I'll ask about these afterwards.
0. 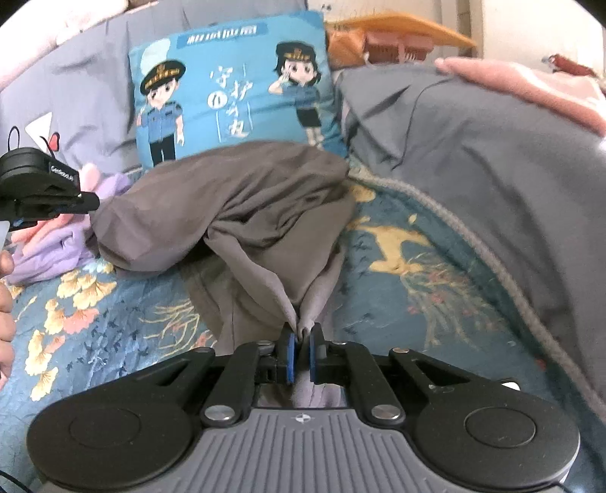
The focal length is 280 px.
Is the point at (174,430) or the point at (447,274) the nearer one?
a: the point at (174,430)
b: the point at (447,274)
a: the point at (174,430)
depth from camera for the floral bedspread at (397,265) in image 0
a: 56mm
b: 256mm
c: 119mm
b: 256mm
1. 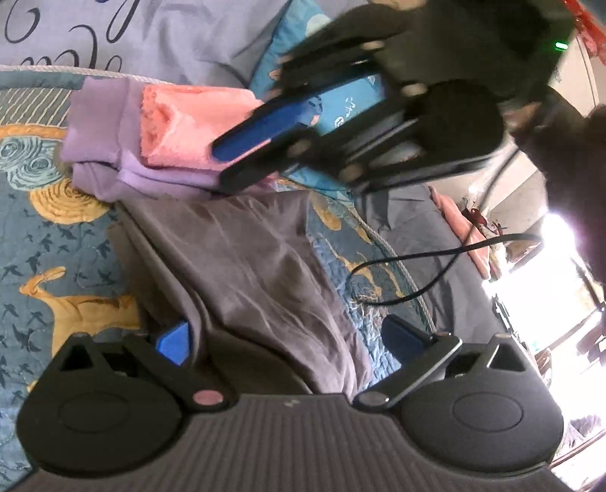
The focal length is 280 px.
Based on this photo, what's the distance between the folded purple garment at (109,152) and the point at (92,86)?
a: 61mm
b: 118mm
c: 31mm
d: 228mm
b: 118mm
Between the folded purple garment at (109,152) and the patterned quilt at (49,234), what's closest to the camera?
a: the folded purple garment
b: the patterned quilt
b: the patterned quilt
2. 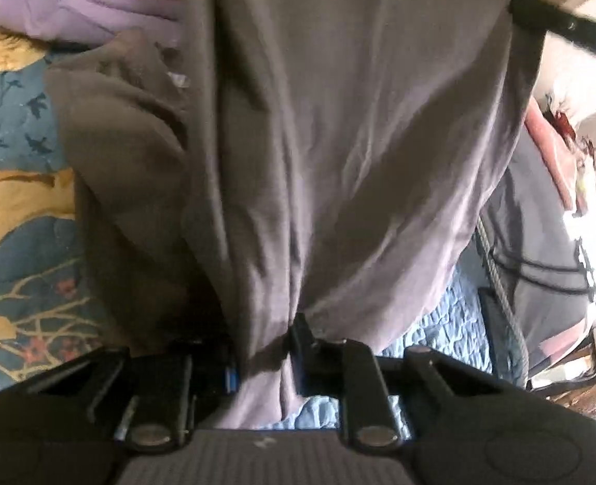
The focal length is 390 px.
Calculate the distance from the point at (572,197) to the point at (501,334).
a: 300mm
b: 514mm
a: 300mm
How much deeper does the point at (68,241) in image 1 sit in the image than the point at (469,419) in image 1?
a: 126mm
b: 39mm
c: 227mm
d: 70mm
a: 126mm
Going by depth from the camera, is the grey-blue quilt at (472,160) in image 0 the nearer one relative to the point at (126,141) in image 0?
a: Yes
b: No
a: Yes
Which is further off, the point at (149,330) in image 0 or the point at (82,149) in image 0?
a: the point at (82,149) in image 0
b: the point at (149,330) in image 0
a: the point at (82,149) in image 0
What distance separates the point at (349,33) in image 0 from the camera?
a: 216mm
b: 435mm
b: 435mm
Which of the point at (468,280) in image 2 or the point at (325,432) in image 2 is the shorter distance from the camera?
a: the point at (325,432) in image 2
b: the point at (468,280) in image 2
a: the point at (325,432) in image 2
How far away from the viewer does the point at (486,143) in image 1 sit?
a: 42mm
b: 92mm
b: 92mm
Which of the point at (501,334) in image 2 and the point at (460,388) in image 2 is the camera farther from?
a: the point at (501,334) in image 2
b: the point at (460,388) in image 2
a: the point at (501,334) in image 2
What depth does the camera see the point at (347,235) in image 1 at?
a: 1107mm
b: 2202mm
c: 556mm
c: 556mm
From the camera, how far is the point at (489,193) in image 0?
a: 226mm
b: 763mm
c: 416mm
a: 226mm
